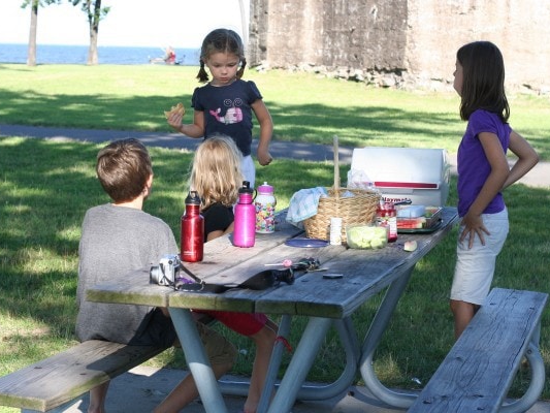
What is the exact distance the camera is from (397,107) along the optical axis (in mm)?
23677

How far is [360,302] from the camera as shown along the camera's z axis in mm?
3330

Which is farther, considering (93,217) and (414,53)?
(414,53)

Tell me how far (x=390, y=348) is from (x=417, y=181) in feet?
3.01

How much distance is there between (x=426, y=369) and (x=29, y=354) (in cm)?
192

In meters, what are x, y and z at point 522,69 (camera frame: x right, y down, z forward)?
(6.22, -3.44, 27.18)

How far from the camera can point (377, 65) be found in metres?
30.4

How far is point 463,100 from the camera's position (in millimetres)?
4745

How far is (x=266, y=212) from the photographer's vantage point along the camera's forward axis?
441 centimetres

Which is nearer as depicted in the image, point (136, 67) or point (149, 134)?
point (149, 134)

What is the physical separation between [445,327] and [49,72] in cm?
3169

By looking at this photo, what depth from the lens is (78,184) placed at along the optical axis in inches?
426

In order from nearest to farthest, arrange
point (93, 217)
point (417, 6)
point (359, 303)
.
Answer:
point (359, 303), point (93, 217), point (417, 6)

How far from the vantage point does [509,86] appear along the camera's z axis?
27.4 meters

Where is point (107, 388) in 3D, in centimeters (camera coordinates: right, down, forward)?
(-70, 77, 452)

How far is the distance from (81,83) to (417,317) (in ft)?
82.9

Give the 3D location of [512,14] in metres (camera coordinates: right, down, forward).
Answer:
(5.93, -4.78, 27.00)

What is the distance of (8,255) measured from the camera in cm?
746

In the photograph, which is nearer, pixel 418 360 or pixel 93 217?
pixel 93 217

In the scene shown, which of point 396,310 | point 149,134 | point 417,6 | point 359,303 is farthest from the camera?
point 417,6

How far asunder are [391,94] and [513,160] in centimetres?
1488

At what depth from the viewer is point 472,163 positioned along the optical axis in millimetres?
4734

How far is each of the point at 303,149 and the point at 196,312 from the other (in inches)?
404
